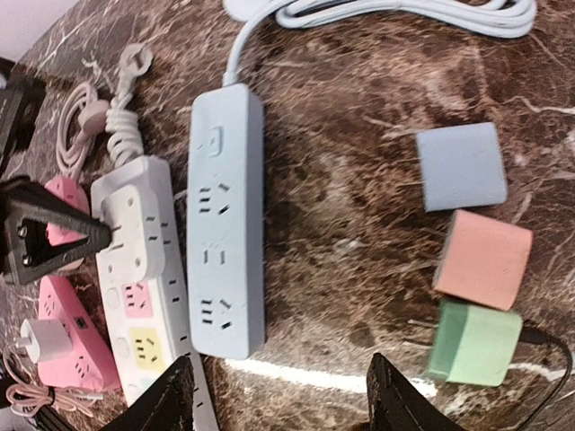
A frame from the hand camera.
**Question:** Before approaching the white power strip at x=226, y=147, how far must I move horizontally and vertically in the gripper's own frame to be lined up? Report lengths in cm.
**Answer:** left 3.3 cm, up 4.6 cm

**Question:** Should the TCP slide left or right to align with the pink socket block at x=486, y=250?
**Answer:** right

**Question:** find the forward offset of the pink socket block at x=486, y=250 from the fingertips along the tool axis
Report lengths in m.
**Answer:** 0.042 m

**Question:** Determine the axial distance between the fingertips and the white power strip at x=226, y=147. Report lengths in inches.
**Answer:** 4.7 in

